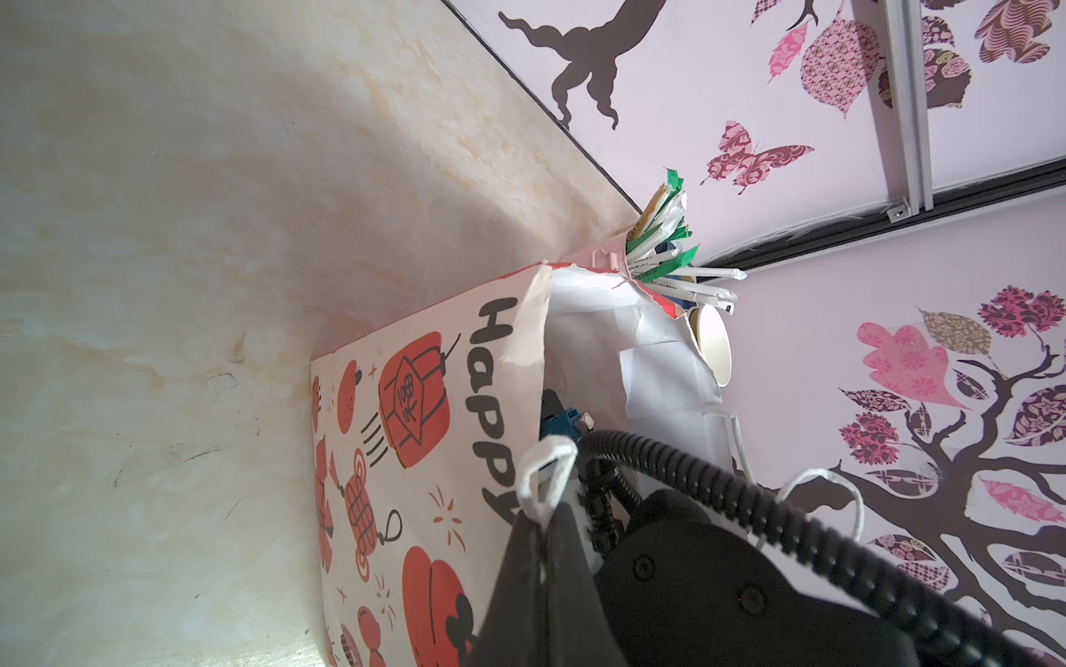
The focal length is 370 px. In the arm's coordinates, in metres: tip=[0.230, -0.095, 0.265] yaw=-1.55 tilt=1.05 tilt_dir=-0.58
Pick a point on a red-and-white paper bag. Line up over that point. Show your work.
Red-and-white paper bag: pixel (416, 434)
Going straight down, the gripper lands at: (286, 483)
Gap right in the image ≈ 0.001 m
Gap up in the image ≈ 0.025 m
Image right, in the arm's axes = (cos(yaw), sin(yaw)) = (cos(-1.55), sin(-1.55)) = (0.021, -1.000)
Image up, in the arm's axes = (-sin(yaw), cos(yaw)) = (1.000, 0.021)
Move = gap right × image right + gap up × image up = 0.001 × (0.021, -1.000) + 0.025 × (1.000, 0.021) = (0.025, 0.000) m
Target = tip + move = (0.230, -0.095) + (0.025, 0.000) = (0.255, -0.095) m
Distance to move = √(0.025² + 0.000²) = 0.025 m
Already lined up (within 0.02 m)? 0.025 ≥ 0.02, so no
